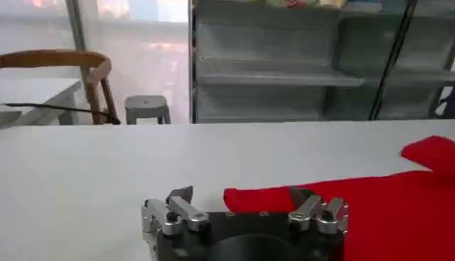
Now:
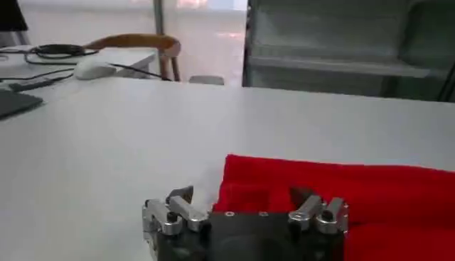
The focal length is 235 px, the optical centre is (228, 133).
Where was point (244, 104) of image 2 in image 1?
[228, 155]
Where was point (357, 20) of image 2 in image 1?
[295, 32]
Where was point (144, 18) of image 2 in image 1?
[58, 30]
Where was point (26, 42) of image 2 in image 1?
out of view
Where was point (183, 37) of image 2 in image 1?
[111, 52]
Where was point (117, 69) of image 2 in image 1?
[24, 111]
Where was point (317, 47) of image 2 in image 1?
[261, 59]
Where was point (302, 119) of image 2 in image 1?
[310, 170]
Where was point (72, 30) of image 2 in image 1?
out of view
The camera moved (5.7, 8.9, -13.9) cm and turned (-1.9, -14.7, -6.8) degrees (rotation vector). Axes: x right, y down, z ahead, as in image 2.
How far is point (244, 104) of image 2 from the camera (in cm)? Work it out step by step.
Same point in image 1: (228, 155)
Lens distortion: small
Corrected for the turn = (228, 155) rotated by (1.9, 14.7, 6.8) degrees = (287, 151)
Parallax in y = 151 - 104 = 47 px
Pixels from centre = 151 - 133 = 18 px
Depth = (focal length * move down - pixels from centre * move ahead) / parallax = (235 * 8.9 - 18 * (-13.9)) / 47 = (2091.5 - (-250.2)) / 47 = 2341.7 / 47 = 49.8 cm
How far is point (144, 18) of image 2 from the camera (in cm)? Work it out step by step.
Same point in image 1: (58, 30)
Lens distortion: small
Corrected for the turn = (58, 30) rotated by (1.9, 14.7, 6.8) degrees = (147, 20)
Parallax in x = 147 - 144 = 3 px, too small to triangulate
Estimated depth ~ 178.4 cm
